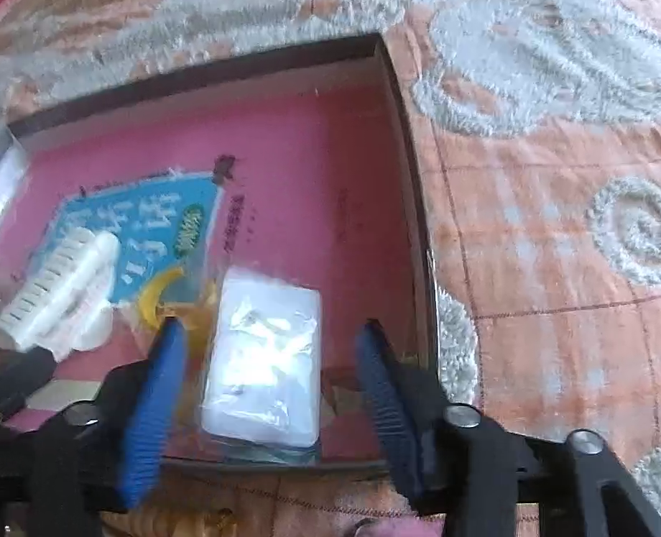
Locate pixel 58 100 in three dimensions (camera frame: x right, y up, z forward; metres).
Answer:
(-0.255, 0.156, 0.337)

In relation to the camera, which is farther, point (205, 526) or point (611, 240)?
point (611, 240)

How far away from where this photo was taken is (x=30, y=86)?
0.361m

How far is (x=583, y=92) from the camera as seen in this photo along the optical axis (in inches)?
9.10

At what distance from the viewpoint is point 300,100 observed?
0.258m

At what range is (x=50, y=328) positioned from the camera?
6.49 inches

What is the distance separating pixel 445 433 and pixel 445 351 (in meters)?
0.092

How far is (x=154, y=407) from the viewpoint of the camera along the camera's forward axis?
0.087m

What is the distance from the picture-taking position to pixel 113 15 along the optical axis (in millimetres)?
414

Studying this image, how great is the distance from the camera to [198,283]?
19.1cm

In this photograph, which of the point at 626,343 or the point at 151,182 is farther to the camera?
the point at 151,182

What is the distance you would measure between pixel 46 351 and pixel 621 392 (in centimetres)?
23.1

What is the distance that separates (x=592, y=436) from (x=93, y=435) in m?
0.096

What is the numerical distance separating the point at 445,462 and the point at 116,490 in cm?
5.8

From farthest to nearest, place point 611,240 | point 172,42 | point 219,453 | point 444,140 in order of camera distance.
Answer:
1. point 172,42
2. point 444,140
3. point 611,240
4. point 219,453

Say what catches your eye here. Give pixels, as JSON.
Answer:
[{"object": "clear plastic packet", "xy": [264, 361]}]

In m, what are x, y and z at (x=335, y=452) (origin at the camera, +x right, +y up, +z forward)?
(0.004, -0.068, 0.153)

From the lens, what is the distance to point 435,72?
0.260 metres
